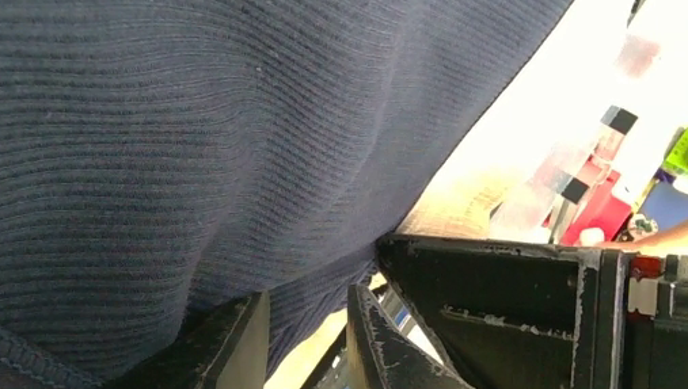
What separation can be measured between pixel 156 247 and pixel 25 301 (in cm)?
1.9

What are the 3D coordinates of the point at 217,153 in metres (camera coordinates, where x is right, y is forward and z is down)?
(-0.019, 0.089, -0.006)

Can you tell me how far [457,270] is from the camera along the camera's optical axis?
0.623ft

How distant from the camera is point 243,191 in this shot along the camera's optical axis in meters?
0.102

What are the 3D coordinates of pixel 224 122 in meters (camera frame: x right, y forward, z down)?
(-0.018, 0.087, -0.011)

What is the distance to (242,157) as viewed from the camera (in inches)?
3.78

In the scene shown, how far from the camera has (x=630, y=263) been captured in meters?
0.165

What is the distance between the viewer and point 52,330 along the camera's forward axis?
0.267ft

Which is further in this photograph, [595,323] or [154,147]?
[595,323]

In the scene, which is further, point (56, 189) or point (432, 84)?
point (432, 84)

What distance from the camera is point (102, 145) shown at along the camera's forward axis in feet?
0.233

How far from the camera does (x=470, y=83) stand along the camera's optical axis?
0.511 ft

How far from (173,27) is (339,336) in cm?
22.0

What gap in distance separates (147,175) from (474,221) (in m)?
0.157

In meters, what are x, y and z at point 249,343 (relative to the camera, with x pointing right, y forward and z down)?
(-0.019, 0.117, 0.030)

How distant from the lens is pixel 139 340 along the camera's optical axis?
0.096 m

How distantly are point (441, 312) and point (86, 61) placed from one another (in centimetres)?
15.3

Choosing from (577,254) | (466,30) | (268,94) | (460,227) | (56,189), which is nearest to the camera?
(56,189)

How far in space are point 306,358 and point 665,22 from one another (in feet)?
1.820

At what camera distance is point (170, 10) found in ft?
0.227

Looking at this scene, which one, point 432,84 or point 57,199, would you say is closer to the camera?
point 57,199

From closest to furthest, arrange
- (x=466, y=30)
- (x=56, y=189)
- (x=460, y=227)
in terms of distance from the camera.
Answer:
(x=56, y=189), (x=466, y=30), (x=460, y=227)

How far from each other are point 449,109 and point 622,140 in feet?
2.316
